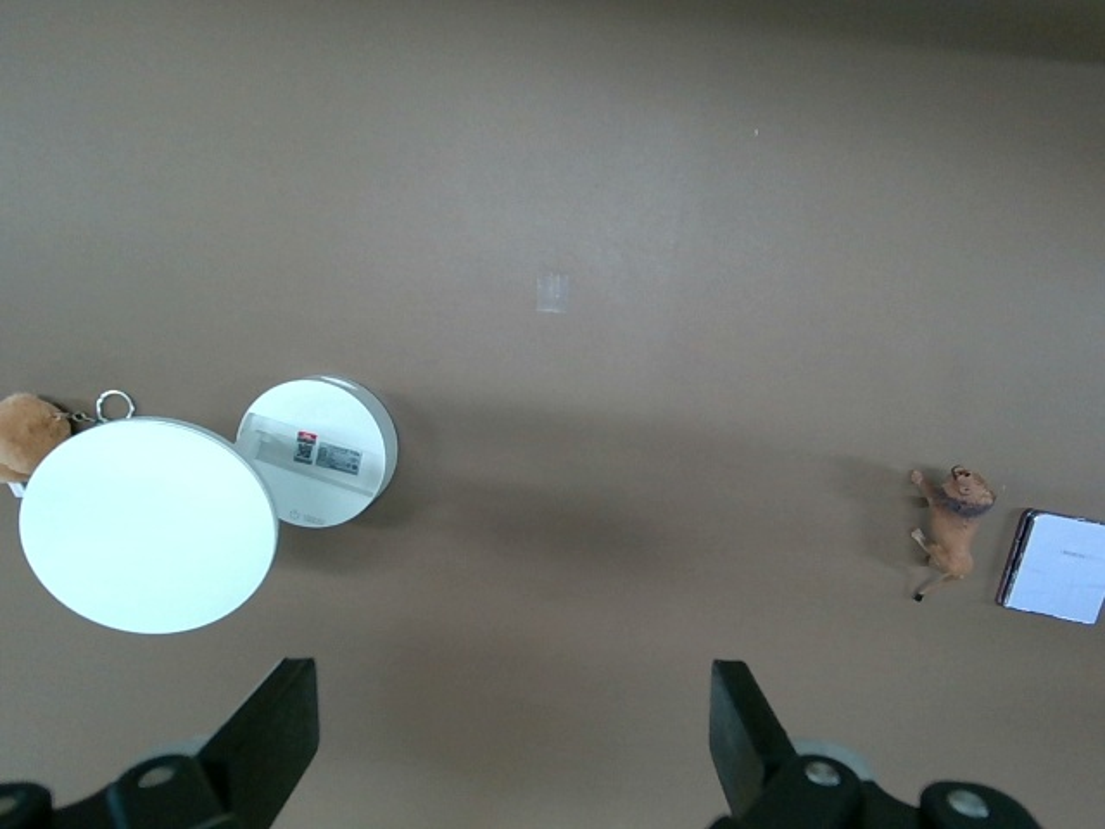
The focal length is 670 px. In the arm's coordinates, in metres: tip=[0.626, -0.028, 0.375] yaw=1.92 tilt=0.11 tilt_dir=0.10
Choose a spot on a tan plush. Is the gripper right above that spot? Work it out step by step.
Tan plush: at (960, 501)
Going straight down, the gripper lands at: (557, 408)
Gap right in the image ≈ 0.296 m
Gap up in the image ≈ -0.063 m
Image right, in the arm's axes = (cos(yaw), sin(yaw)) = (cos(1.92), sin(1.92)) = (-0.342, 0.940)
Image up, in the arm's axes = (-sin(yaw), cos(yaw)) = (-0.940, -0.342)
Move = gap right · image right + gap up · image up = 0.296 · (-0.342, 0.940) + (-0.063) · (-0.940, -0.342) = (-0.042, 0.300) m
Target = tip + move = (0.626, -0.028) + (-0.042, 0.300) = (0.584, 0.272) m
Length of the move = √((-0.042)² + 0.300²) = 0.303 m
Lined up (within 0.02 m)? 0.303 ≥ 0.02, so no
